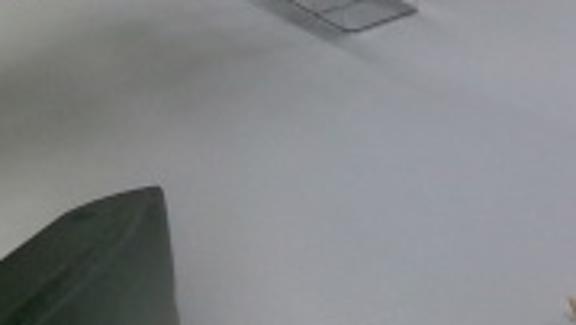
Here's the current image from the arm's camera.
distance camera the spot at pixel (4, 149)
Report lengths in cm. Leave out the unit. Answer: 39.9
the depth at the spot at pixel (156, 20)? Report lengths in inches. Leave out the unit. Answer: 20.6
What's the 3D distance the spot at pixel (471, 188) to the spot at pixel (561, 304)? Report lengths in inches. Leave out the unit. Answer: 3.1
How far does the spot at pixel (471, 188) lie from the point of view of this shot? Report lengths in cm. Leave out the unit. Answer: 29.9
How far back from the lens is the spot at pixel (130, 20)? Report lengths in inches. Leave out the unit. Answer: 20.9
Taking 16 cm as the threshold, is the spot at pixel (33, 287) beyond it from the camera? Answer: no
